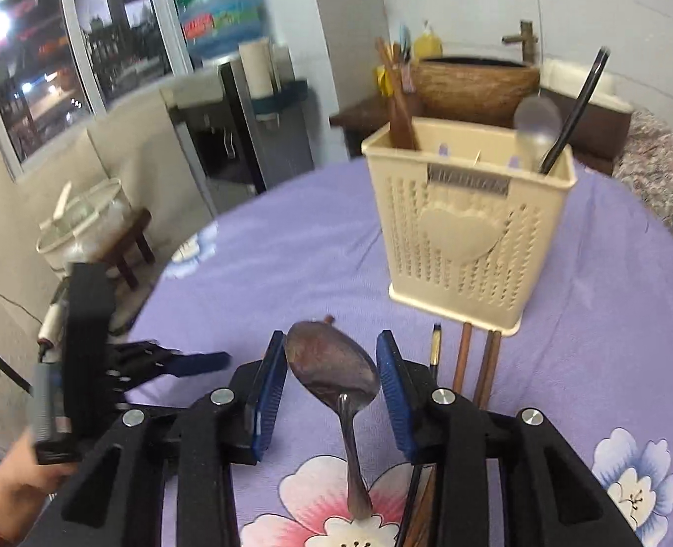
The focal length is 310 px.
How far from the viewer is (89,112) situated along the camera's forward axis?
649 mm

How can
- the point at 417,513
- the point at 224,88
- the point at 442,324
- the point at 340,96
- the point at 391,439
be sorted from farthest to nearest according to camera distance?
the point at 340,96 → the point at 224,88 → the point at 442,324 → the point at 391,439 → the point at 417,513

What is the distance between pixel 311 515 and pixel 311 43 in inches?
41.13

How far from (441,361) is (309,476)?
0.14 metres

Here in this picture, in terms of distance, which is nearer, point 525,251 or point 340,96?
point 525,251

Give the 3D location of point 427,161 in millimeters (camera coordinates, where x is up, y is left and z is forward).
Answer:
(69, -56, 173)

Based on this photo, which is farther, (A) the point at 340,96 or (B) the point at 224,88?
(A) the point at 340,96

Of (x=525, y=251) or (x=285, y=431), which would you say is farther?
(x=285, y=431)

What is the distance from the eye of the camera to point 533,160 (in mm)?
180

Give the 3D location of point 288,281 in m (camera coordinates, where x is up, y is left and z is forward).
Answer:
(-0.009, 0.054, 0.339)

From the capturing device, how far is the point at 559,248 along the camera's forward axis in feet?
0.94

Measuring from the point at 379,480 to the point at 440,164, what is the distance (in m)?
0.21

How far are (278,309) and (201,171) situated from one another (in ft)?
3.19

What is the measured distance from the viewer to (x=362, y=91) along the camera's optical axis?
91.3 cm

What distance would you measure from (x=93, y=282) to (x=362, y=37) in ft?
3.57

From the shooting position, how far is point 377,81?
944 millimetres

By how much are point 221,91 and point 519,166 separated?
804mm

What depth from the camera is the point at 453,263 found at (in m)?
0.22

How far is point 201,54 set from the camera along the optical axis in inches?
27.88

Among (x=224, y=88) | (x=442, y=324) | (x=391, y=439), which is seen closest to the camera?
(x=391, y=439)

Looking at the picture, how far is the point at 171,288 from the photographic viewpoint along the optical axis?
1.220 feet

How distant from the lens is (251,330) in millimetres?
298

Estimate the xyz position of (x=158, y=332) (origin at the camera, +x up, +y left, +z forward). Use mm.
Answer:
(-73, 212, 316)
